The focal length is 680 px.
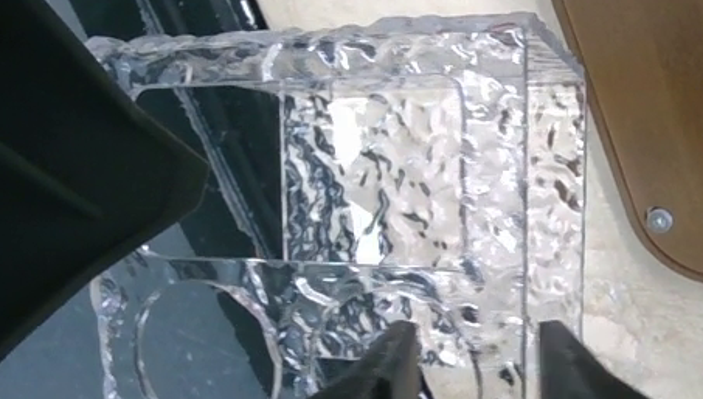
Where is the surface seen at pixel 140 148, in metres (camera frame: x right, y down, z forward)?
(-0.043, -0.010, 0.154)

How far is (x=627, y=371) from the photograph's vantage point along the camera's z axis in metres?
0.347

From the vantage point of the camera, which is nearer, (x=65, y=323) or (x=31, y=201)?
(x=31, y=201)

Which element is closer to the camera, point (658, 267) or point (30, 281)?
point (30, 281)

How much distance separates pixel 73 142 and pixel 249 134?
0.927ft

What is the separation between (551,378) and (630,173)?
0.221 m

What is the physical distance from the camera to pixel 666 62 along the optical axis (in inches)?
11.01

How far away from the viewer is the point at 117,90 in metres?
0.147

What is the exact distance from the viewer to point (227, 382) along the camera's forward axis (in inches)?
18.81

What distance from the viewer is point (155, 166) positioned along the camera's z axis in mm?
158

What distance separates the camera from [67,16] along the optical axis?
0.456 metres

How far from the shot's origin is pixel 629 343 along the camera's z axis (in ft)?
1.126

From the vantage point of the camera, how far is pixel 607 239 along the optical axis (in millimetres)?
335

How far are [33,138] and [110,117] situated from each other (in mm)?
19

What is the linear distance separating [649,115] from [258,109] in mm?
222

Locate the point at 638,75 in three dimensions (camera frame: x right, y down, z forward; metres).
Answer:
(0.127, -0.056, 0.287)

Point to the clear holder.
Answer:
[419,143]

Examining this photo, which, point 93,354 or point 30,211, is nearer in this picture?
point 30,211

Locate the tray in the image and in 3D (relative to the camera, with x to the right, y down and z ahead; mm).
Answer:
[699,65], at (149, -59, 273)
